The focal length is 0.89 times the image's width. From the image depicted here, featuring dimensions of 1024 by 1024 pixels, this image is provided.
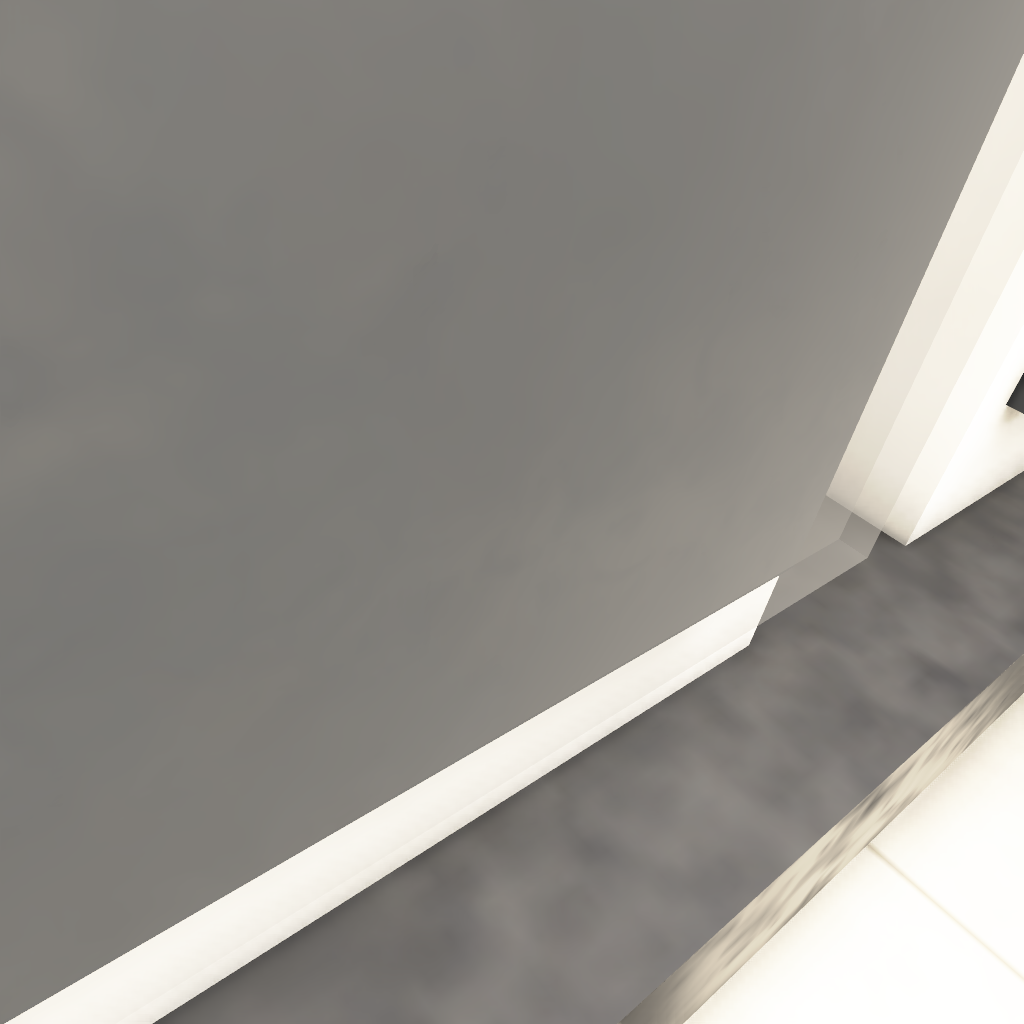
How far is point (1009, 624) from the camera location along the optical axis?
1.913 ft

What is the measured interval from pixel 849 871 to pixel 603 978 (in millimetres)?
264

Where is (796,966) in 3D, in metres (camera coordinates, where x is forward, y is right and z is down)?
(0.506, 0.156, 0.249)

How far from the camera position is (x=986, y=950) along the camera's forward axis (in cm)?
53.2

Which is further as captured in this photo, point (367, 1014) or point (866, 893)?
point (866, 893)

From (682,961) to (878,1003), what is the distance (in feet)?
0.650

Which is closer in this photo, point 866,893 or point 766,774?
point 766,774

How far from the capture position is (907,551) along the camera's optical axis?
24.81 inches

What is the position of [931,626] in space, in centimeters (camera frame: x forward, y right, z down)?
(56.9, 25.9, 7.1)

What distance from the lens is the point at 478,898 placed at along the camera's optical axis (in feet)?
1.244

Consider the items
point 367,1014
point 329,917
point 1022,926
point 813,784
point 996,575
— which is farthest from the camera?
point 996,575

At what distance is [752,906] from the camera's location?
407 millimetres

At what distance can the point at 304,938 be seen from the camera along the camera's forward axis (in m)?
0.355

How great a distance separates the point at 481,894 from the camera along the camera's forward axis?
38.1 centimetres

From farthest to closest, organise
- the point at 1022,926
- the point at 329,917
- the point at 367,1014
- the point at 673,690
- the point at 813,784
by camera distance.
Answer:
the point at 1022,926
the point at 673,690
the point at 813,784
the point at 329,917
the point at 367,1014

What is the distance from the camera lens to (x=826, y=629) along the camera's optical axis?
551 mm

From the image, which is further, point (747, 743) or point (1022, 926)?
point (1022, 926)

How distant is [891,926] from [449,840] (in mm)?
299

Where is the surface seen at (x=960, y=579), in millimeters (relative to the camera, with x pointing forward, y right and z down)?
(614, 298, 45)

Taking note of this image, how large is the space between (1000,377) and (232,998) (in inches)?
20.81

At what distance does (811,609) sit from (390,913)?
319 millimetres

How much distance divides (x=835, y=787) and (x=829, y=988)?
0.130 meters

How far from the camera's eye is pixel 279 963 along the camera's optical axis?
34.6 centimetres
